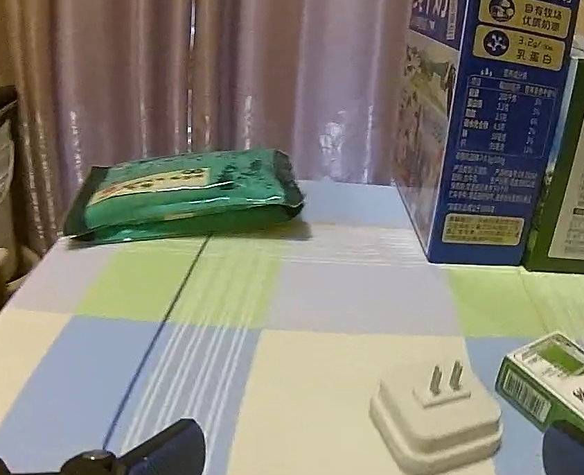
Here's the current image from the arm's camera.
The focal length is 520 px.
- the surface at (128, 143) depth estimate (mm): 1409
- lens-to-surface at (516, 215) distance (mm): 422
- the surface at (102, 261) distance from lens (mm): 433
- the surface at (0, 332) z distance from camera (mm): 342
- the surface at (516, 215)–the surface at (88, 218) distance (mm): 381
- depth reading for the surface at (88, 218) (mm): 446
